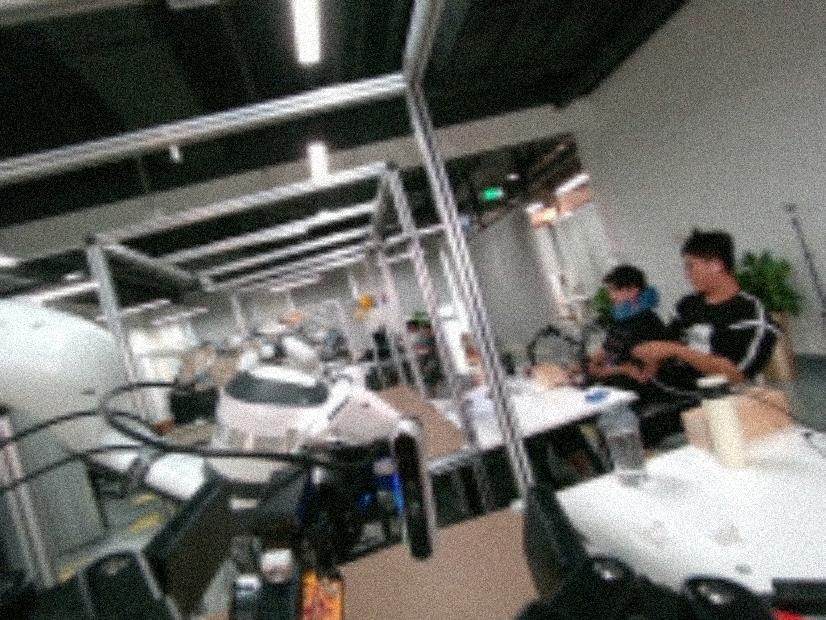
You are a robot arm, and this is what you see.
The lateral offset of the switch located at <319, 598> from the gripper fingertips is 0.05m to the left.
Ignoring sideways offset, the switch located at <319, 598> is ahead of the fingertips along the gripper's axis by 0.14m.
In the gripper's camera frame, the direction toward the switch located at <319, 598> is down.
